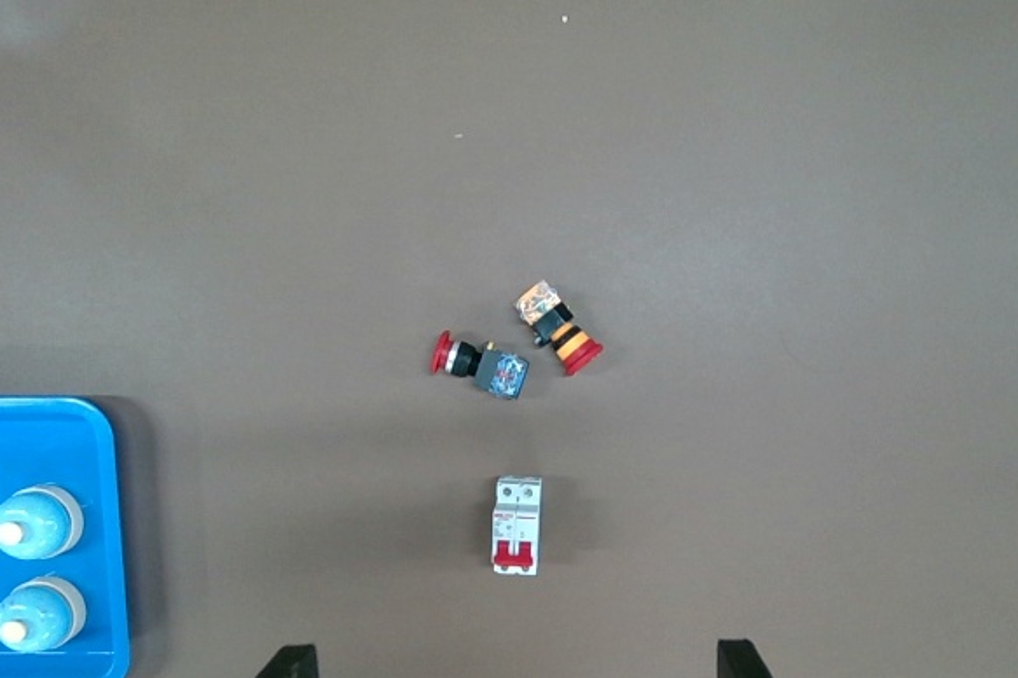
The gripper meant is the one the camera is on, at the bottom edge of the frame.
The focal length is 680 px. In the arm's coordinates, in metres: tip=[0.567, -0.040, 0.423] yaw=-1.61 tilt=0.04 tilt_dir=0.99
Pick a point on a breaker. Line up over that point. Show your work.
Breaker: pixel (514, 525)
Going straight down, the gripper lands at: (562, 429)
Gap right in the picture ≈ -0.037 m
Gap up in the picture ≈ -0.068 m
Picture right, in the arm's axes = (cos(yaw), sin(yaw)) = (cos(-1.61), sin(-1.61)) = (-0.039, -0.999)
Picture up, in the arm's axes = (-sin(yaw), cos(yaw)) = (0.999, -0.039)
Move = gap right · picture right + gap up · picture up = -0.037 · (-0.039, -0.999) + (-0.068) · (0.999, -0.039) = (-0.066, 0.040) m
Target = tip + move = (0.567, -0.040) + (-0.066, 0.040) = (0.501, 0.000) m
Length of the move = √((-0.066)² + 0.040²) = 0.077 m
Lined up before moving (within 0.02 m)? 0.077 ≥ 0.02, so no
